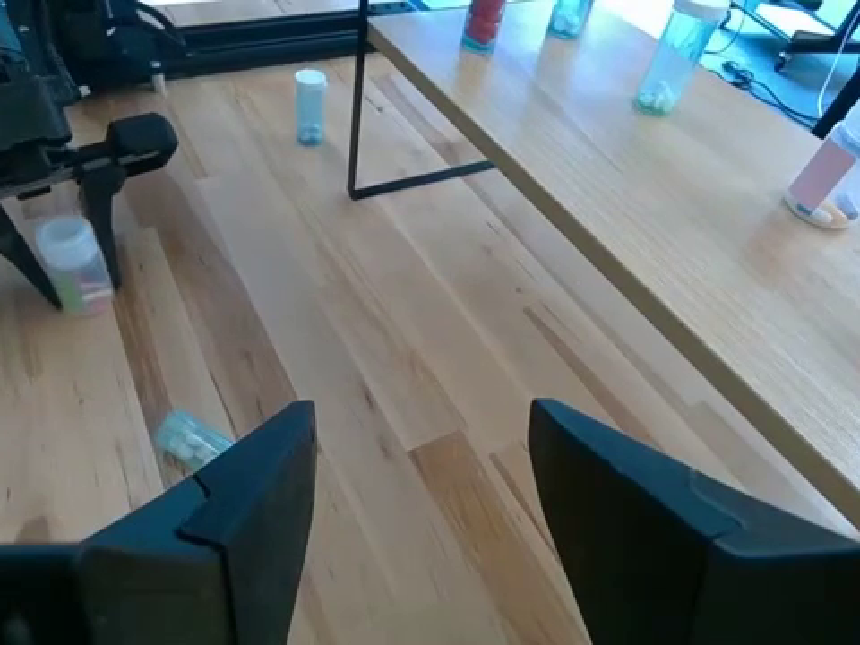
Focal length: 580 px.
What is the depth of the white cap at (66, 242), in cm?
33.7
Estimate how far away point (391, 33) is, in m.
0.37
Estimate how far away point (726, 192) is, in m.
0.29
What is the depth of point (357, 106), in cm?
43.1
